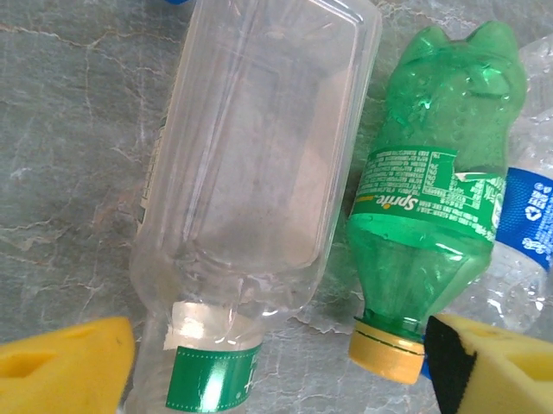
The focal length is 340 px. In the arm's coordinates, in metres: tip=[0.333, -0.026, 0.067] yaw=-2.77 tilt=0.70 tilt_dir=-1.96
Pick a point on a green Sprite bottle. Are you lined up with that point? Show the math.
Green Sprite bottle: pixel (432, 207)
Spot straight below the gripper: (211, 295)
Offset right in the image ≈ 0.068 m
Offset up in the image ≈ 0.035 m
Image right, in the arm's axes = (cos(yaw), sin(yaw)) = (cos(-2.77), sin(-2.77)) = (-0.932, -0.363)
Image up, in the arm's axes = (-sin(yaw), cos(yaw)) = (0.363, -0.932)
Move = offset right × image right + offset up × image up = 0.068 × (-0.932, -0.363) + 0.035 × (0.363, -0.932) = (-0.051, -0.057) m
Target = tip + move = (0.333, -0.026) + (-0.051, -0.057) = (0.282, -0.083) m
Length of the move = √((-0.051)² + (-0.057)²) = 0.076 m
Lined up (within 0.02 m)? 0.076 ≥ 0.02, so no
